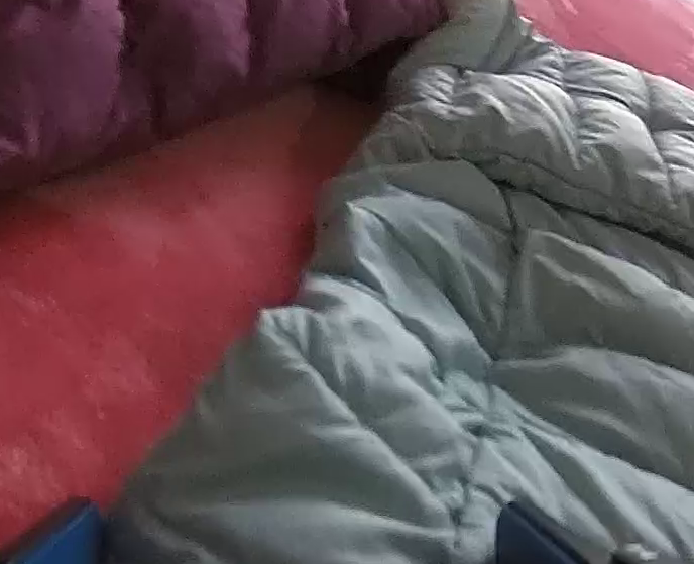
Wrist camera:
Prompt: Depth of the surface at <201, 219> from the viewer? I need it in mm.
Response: 221 millimeters

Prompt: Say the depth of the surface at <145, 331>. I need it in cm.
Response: 18.2 centimeters

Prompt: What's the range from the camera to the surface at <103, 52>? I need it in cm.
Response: 19.1 centimeters

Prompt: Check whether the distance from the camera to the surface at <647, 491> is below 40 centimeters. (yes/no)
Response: yes

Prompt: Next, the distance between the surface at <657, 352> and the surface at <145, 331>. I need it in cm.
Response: 15.1 centimeters

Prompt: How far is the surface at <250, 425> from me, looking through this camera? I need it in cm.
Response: 14.9 centimeters

